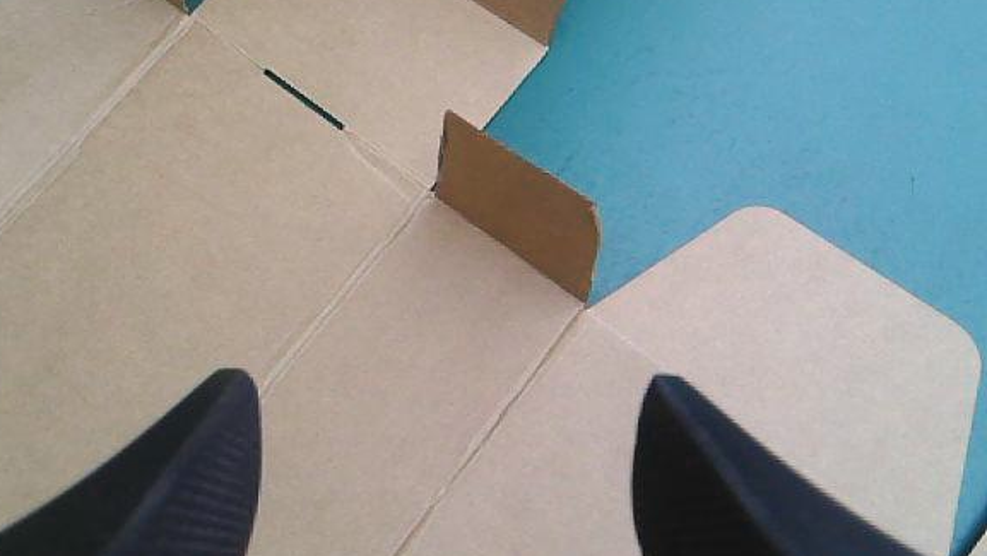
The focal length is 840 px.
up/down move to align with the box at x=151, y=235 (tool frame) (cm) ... down by 9.7
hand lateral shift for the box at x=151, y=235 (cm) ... left by 15.3
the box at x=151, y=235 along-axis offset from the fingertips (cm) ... 30.8
